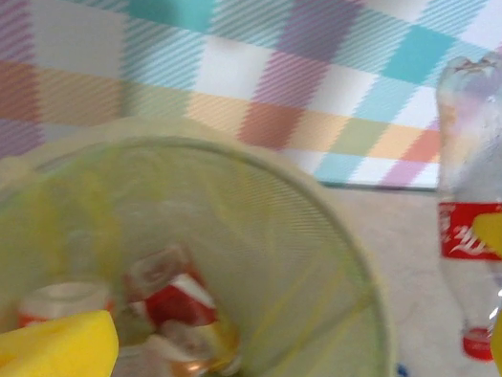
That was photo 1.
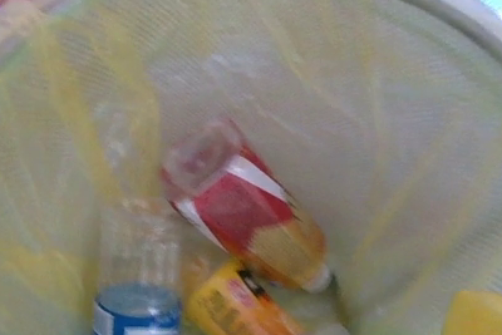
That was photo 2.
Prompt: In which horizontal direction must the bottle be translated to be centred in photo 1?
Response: left

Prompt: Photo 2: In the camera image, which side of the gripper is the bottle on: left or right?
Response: left

